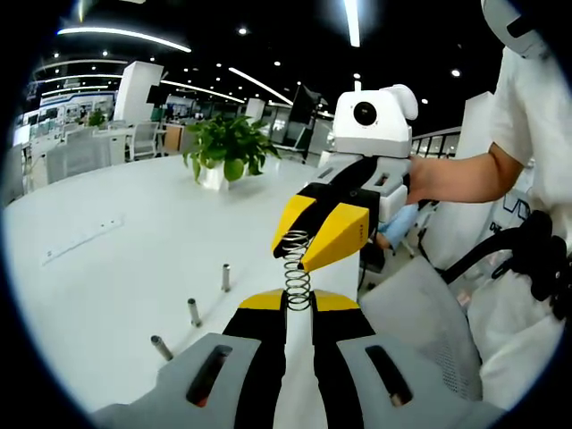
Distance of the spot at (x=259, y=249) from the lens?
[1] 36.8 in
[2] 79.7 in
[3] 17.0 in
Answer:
3
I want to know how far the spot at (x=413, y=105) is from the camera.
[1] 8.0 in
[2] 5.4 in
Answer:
2
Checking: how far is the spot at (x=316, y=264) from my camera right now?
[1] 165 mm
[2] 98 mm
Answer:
2
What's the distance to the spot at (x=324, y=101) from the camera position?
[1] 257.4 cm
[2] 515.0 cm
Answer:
2
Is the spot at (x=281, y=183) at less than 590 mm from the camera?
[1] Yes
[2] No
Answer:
2
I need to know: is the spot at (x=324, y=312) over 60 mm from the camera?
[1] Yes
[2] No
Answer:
1
